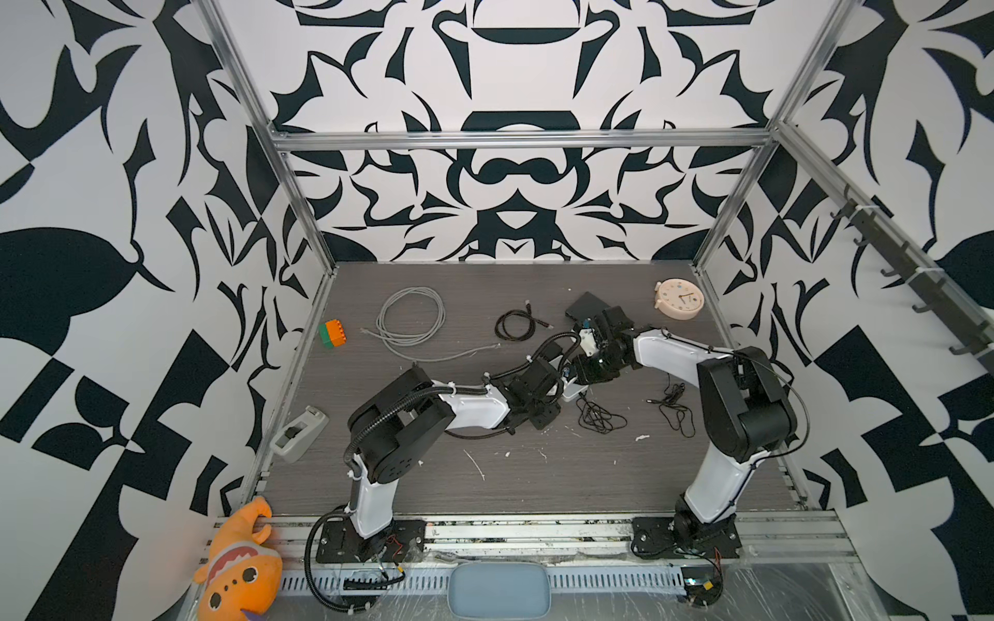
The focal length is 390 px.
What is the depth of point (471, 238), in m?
1.22
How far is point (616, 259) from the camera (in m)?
1.28
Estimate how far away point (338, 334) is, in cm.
103.9
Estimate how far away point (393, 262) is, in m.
1.28
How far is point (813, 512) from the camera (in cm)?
83.9
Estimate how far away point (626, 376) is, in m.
1.00
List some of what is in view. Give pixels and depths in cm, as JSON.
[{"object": "orange green toy block", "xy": [332, 333], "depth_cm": 105.5}, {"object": "grey coiled ethernet cable", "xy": [393, 340], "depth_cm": 104.9}]
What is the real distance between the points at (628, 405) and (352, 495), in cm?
64.1
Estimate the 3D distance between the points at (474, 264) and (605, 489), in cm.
75.6
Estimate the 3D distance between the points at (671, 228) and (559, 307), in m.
0.43
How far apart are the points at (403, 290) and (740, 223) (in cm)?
97.7
